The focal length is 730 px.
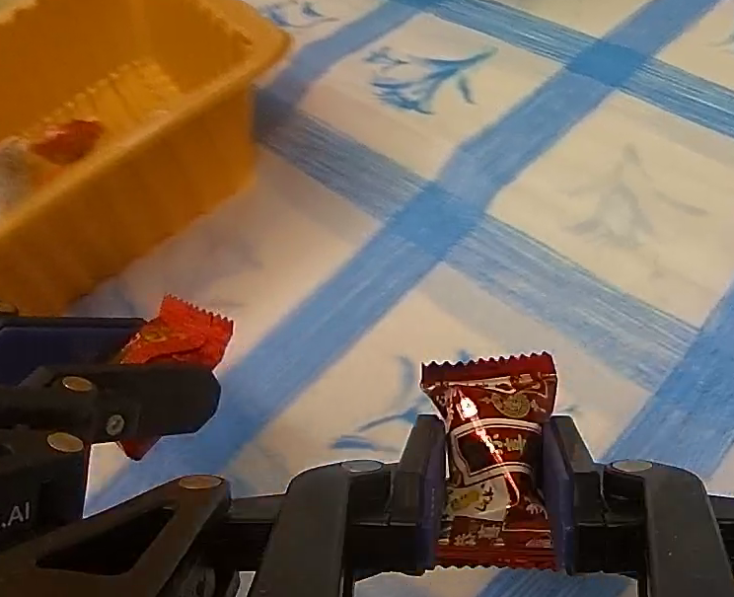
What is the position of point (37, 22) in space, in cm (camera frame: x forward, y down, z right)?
(36.8, -15.0, -19.2)

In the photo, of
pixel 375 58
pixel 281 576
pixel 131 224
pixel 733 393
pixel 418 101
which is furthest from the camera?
pixel 375 58

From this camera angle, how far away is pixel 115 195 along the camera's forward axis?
261 mm

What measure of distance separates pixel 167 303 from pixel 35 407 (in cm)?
6.8

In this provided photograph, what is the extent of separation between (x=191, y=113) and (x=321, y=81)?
0.348ft

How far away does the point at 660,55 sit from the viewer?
0.951ft

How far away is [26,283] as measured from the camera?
0.263 meters

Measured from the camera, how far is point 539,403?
0.146 meters

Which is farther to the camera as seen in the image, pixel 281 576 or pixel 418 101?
pixel 418 101

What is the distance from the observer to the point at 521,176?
26.5cm

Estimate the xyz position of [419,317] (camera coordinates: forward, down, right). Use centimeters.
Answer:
(24.2, 0.6, 1.7)

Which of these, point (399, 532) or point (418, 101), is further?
point (418, 101)

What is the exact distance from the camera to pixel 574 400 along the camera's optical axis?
0.682ft

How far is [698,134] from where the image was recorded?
0.255m

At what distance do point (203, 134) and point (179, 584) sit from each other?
0.714 ft

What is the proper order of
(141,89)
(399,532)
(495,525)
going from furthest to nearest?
(141,89) > (495,525) > (399,532)

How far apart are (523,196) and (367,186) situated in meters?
0.062

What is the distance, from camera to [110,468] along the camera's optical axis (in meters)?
0.239

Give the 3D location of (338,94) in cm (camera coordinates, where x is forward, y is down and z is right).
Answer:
(32.5, -9.1, -1.4)

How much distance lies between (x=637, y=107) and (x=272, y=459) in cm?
19.2

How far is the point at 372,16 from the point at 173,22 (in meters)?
0.103

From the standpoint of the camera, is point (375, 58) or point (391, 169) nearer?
point (391, 169)

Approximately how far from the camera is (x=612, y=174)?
254 millimetres
